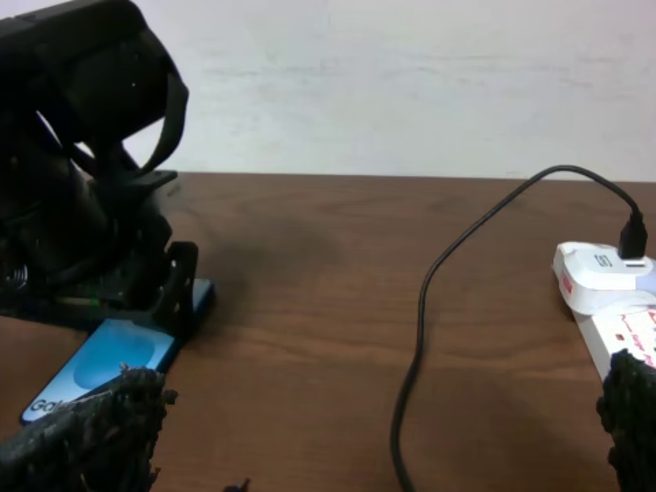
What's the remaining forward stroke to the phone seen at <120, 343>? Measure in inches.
7.9 in

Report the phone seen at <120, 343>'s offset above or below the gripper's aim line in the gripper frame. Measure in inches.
down: 5.4 in

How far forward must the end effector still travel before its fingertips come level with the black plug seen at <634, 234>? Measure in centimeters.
22.8 cm

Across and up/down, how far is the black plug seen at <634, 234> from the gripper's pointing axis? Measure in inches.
right: 7.6 in; down: 2.2 in

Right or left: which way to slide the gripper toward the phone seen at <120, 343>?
left

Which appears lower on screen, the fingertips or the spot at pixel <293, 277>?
the fingertips

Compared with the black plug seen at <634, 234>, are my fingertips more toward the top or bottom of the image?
bottom

